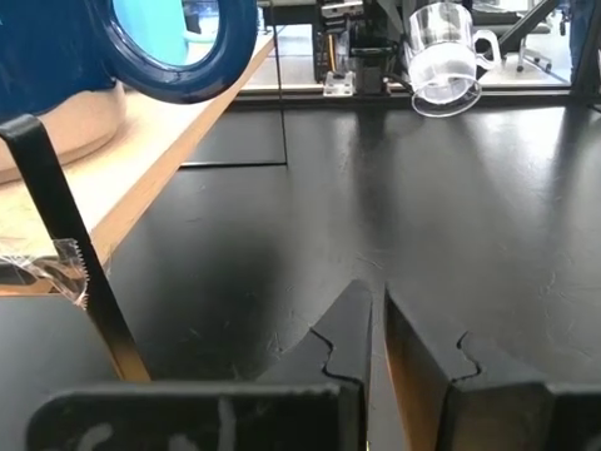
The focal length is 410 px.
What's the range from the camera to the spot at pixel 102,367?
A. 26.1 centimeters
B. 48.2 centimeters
A
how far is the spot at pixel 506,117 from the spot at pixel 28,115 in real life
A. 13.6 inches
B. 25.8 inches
B
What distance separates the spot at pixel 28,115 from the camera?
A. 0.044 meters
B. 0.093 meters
B
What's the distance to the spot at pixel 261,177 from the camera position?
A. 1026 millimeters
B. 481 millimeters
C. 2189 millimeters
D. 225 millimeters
B
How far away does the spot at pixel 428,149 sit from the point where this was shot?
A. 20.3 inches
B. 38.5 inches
A
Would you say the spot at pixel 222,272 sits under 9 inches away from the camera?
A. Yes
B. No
B
